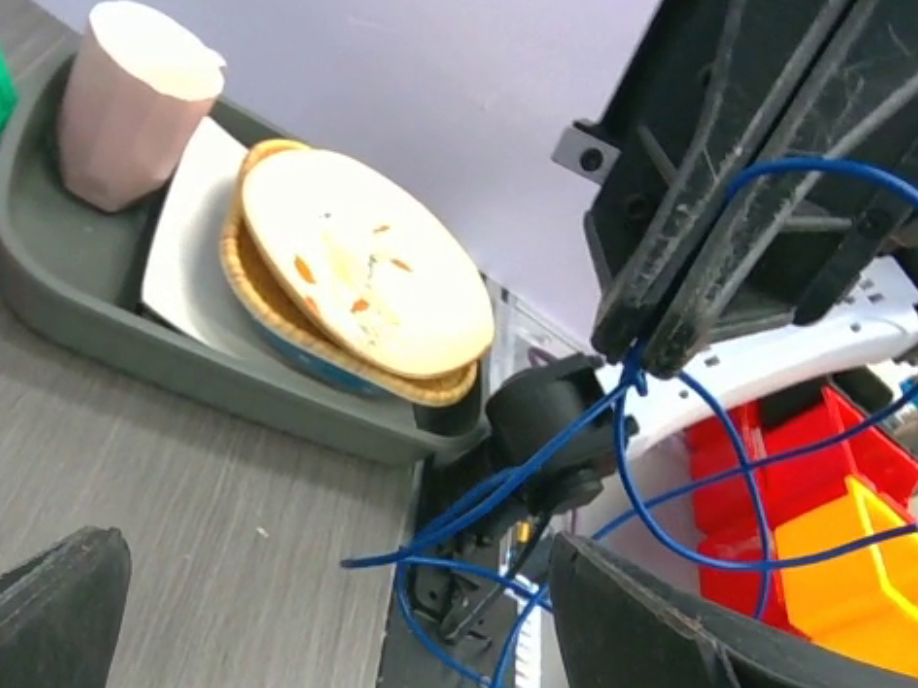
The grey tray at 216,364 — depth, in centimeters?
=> 43.1 cm, roughly.
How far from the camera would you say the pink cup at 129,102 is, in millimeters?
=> About 444 mm from the camera.
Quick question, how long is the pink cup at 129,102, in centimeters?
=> Around 12.8 cm long.
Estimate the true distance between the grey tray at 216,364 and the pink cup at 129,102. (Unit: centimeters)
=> About 16.6 cm, straight-line.
